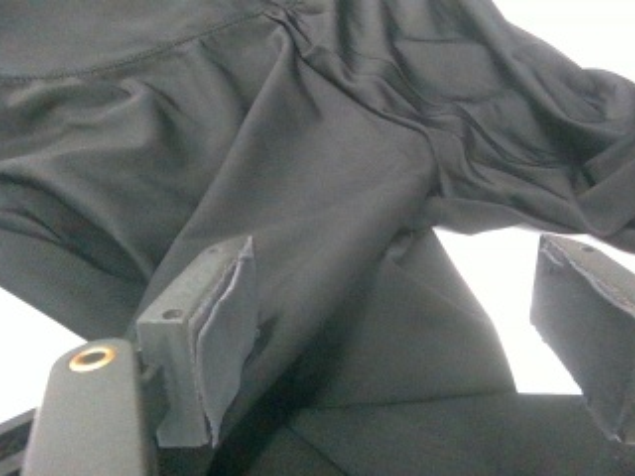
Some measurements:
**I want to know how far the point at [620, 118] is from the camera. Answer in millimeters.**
It's roughly 214 millimeters from the lens.

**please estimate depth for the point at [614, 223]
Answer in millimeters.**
Close to 184 millimeters.

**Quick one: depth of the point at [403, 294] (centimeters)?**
Its depth is about 14.5 centimeters.

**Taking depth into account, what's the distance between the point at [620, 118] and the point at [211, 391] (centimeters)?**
Estimated: 24.3 centimeters.

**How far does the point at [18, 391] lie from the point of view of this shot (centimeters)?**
Depth: 12.9 centimeters.

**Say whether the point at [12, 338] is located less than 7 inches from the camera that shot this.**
yes

